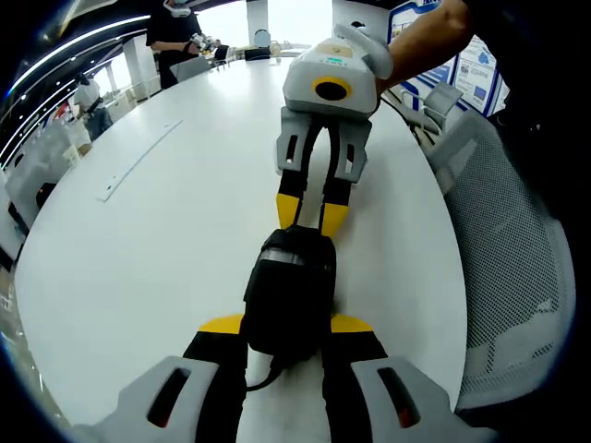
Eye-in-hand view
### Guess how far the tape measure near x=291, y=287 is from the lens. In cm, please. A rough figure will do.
about 9cm

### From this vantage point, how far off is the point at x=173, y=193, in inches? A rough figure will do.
about 10in

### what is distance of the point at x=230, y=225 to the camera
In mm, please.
about 214mm

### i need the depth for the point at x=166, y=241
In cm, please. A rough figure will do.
about 20cm

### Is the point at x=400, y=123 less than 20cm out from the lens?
no

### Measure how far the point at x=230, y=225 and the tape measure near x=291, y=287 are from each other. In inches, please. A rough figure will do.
about 6in

